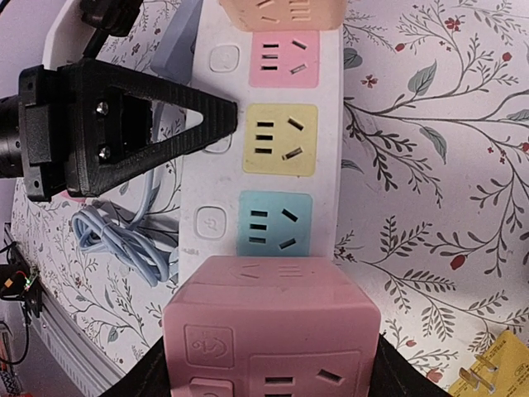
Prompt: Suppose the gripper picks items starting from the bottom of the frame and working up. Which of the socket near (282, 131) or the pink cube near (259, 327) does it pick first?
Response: the pink cube

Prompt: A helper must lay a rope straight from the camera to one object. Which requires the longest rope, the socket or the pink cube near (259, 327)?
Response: the socket

